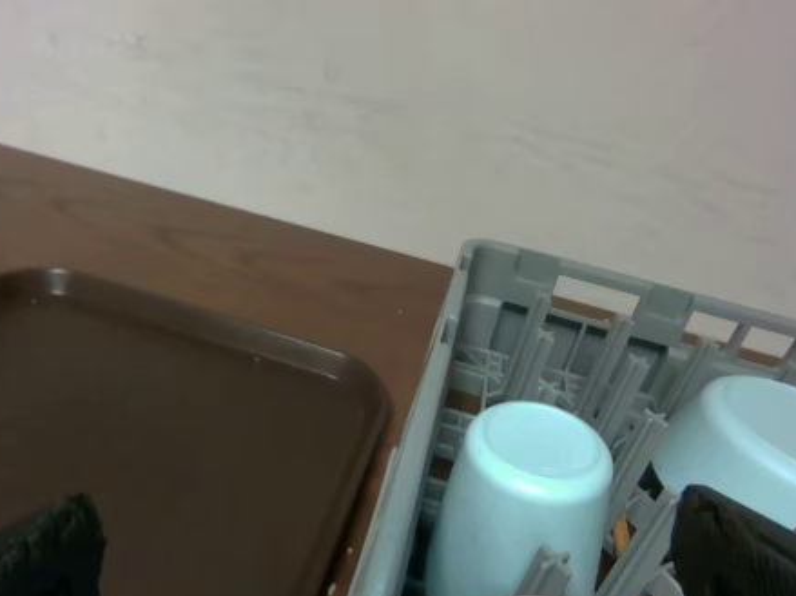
the brown serving tray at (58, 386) horizontal side vs hand = left
the brown serving tray distance from lens = 35.2 centimetres
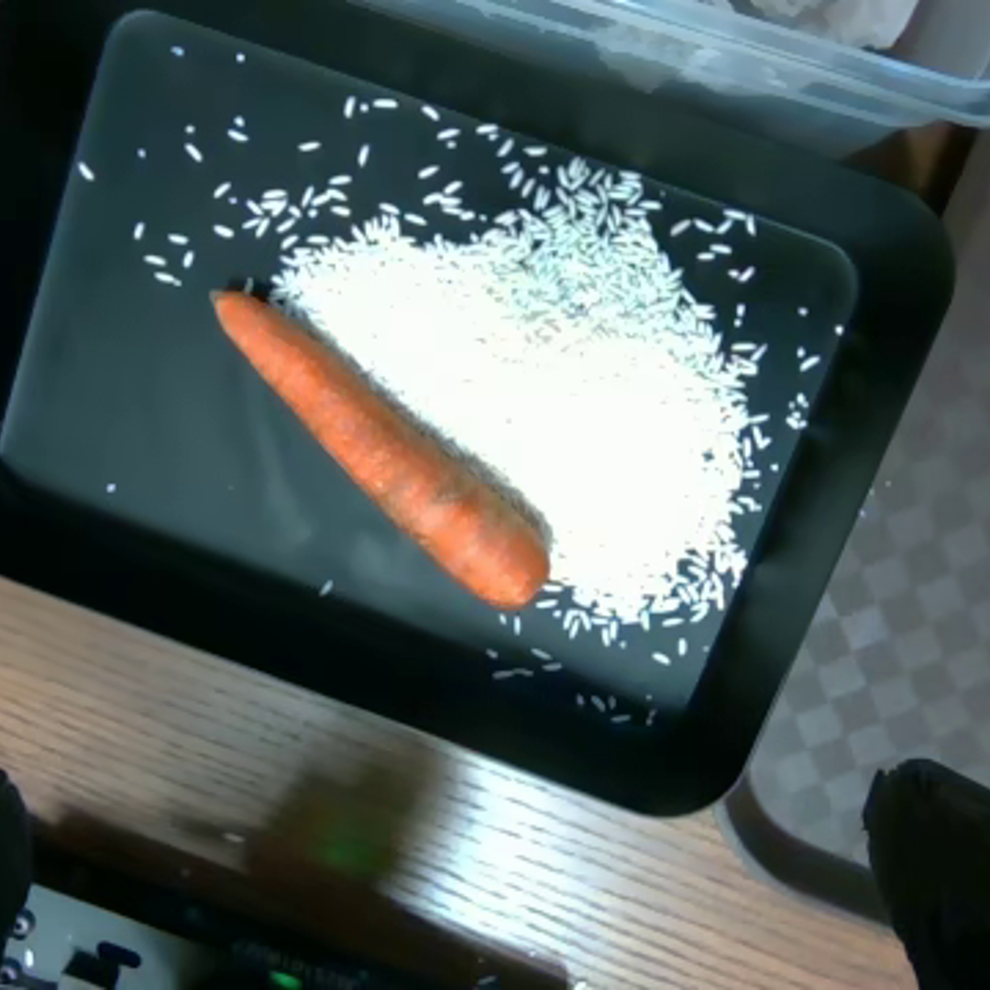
the black tray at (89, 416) horizontal side vs hand = left
the black tray distance from lens = 29.9 centimetres
